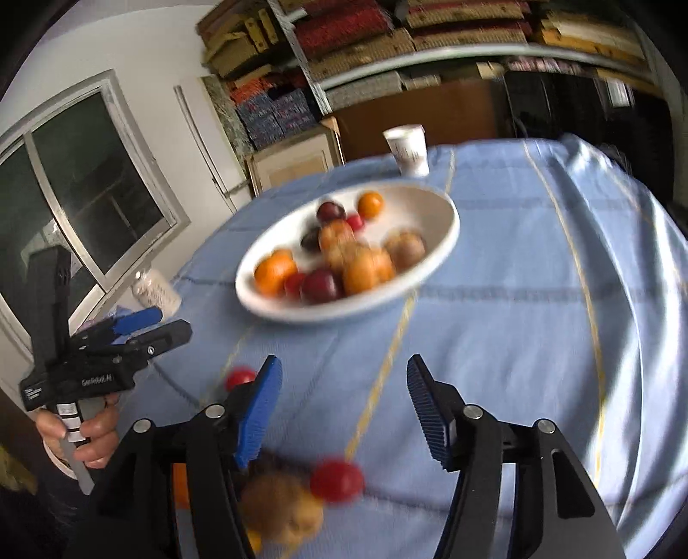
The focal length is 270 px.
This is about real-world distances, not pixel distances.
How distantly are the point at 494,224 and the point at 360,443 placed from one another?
261 mm

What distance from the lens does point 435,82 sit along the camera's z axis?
2.950 ft

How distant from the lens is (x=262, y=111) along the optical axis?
132.1cm

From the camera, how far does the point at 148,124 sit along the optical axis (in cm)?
91.2

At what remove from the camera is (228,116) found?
1316 mm

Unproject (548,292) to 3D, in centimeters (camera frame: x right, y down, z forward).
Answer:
(16.8, -0.1, 17.4)

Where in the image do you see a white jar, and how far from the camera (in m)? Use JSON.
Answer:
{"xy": [157, 288], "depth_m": 0.345}

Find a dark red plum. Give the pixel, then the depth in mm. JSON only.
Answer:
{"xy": [323, 286], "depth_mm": 215}

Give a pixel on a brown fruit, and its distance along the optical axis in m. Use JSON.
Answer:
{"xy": [280, 508], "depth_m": 0.098}

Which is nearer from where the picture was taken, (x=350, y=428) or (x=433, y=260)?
(x=350, y=428)

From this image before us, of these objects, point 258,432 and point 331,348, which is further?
point 331,348

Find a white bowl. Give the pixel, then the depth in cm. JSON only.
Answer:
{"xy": [447, 232], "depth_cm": 22.4}

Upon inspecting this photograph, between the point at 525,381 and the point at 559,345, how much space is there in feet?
0.130

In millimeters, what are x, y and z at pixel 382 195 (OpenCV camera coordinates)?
(52, -138, 354)

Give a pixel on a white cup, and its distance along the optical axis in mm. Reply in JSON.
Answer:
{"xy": [409, 151], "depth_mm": 403}

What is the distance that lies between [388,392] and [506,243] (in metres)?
0.191

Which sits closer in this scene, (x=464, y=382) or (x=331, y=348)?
(x=464, y=382)

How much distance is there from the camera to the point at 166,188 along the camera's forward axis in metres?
1.132

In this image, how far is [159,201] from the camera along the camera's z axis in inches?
45.15

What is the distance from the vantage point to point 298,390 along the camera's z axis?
0.646ft

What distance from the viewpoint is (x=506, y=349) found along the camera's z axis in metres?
0.158

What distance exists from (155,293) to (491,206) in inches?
19.83

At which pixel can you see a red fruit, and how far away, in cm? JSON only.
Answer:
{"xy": [338, 480], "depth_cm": 11.4}
